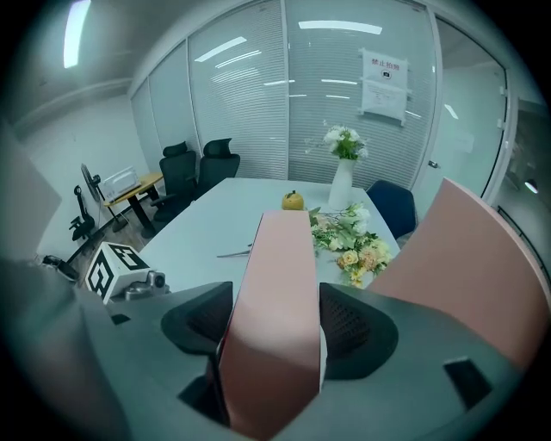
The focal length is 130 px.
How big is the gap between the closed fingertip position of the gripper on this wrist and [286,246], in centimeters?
3.5

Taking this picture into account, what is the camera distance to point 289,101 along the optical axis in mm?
786

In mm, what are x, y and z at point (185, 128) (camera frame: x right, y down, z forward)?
(-1121, -1165, 1266)

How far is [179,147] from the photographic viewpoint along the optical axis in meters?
1.318

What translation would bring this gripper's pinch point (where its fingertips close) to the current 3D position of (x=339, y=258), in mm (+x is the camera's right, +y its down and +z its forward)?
(202, 62, 246)

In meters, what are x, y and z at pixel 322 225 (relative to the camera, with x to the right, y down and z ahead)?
(0.147, 0.016, 0.377)

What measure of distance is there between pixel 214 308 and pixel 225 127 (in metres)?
1.493

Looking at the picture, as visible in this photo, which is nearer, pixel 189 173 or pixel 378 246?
pixel 378 246

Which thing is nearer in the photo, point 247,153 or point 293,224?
point 293,224

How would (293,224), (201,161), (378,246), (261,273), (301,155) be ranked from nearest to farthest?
(261,273), (293,224), (378,246), (301,155), (201,161)

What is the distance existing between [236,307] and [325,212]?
557mm

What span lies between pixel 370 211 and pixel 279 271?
67.3 cm

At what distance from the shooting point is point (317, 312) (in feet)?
0.244

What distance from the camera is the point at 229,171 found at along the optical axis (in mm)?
1029

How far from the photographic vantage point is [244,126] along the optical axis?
3.391 ft

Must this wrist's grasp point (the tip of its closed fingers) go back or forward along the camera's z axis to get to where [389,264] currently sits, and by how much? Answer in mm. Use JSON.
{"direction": "forward", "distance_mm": 36}

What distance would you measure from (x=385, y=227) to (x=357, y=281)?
0.346 m

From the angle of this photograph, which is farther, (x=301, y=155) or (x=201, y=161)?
(x=201, y=161)

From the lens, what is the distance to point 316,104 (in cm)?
73.7

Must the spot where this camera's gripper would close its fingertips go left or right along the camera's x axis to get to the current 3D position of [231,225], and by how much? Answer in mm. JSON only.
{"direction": "left", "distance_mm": 166}

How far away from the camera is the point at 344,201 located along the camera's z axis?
539mm

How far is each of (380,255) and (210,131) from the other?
1.712 metres

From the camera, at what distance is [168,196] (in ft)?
3.195

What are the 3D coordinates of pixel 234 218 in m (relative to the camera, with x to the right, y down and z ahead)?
(-0.170, -0.008, 0.554)

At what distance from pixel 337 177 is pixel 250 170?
100.0cm

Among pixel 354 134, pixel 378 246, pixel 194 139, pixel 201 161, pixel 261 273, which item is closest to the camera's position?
pixel 261 273

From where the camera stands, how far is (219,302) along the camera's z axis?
67 mm
